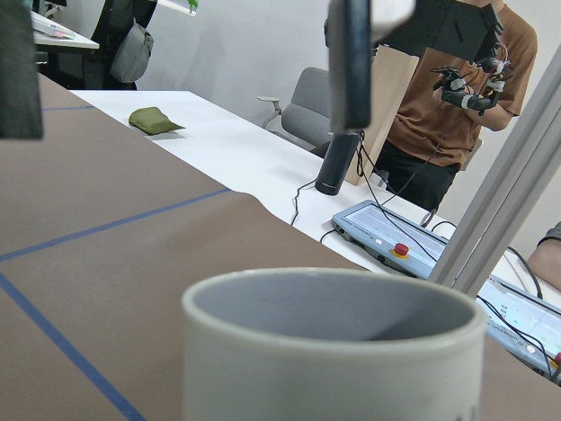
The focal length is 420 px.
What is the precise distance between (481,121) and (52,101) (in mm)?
1356

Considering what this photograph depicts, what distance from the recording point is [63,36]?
182.0 centimetres

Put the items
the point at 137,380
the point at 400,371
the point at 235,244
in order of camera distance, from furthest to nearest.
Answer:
the point at 235,244 > the point at 137,380 > the point at 400,371

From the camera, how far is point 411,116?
1.515 meters

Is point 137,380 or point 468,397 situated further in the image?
point 137,380

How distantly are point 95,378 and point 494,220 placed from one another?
0.459 m

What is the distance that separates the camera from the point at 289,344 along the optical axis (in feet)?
0.310

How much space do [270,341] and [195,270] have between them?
44.3 centimetres

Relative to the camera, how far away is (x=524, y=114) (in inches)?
18.12

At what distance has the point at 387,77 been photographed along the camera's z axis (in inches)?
45.19

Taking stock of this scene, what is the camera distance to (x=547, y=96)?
44.5cm

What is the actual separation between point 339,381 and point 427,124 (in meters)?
1.525

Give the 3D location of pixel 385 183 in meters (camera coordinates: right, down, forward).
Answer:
(0.396, -0.104, 1.571)

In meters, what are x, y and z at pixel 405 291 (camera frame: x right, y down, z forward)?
(0.046, 0.030, 0.152)

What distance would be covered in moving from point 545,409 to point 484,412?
0.309ft

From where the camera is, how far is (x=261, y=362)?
9.6 cm

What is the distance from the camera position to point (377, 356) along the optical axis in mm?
94

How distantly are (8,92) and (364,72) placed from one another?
0.471 ft

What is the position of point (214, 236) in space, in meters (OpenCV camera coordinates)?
(-0.096, 0.037, 0.605)

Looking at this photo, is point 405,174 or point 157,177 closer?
point 157,177

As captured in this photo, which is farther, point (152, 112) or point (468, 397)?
point (152, 112)

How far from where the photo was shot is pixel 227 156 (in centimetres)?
118.1

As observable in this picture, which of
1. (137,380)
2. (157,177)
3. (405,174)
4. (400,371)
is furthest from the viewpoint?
(405,174)
